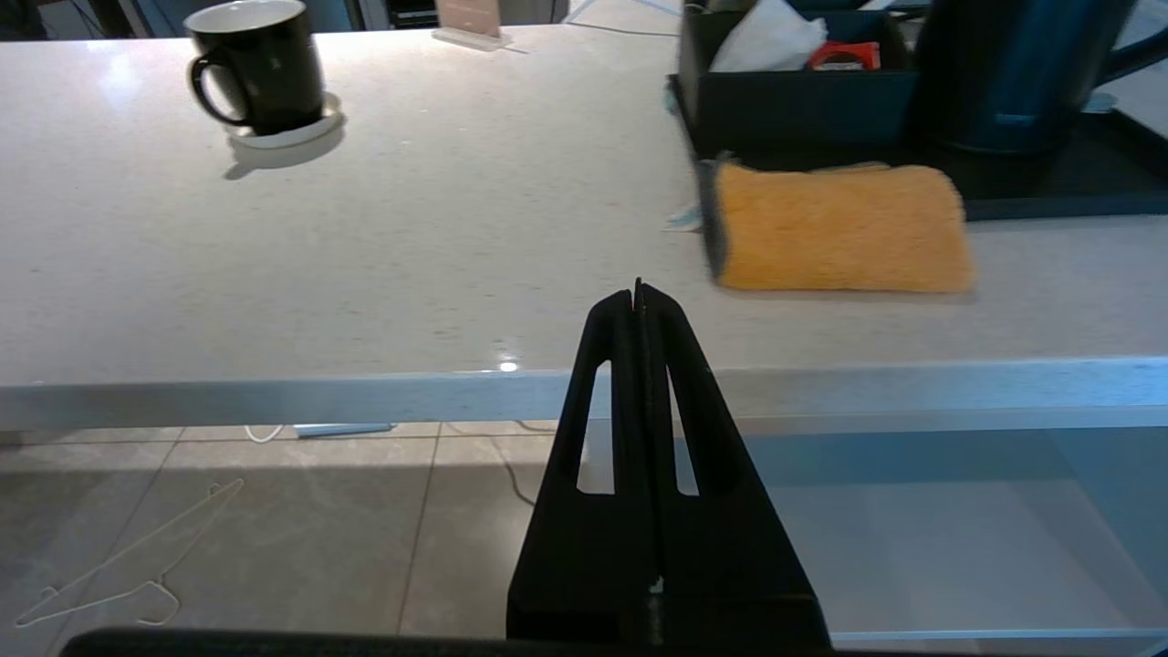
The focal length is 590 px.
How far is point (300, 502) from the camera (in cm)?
120.4
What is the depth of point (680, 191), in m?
0.430
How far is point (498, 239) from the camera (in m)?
0.392
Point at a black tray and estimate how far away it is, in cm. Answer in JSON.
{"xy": [1100, 176], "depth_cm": 42.6}
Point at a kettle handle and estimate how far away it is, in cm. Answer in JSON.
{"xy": [1137, 56], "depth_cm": 43.6}
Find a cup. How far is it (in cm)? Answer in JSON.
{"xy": [249, 33], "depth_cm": 44.2}
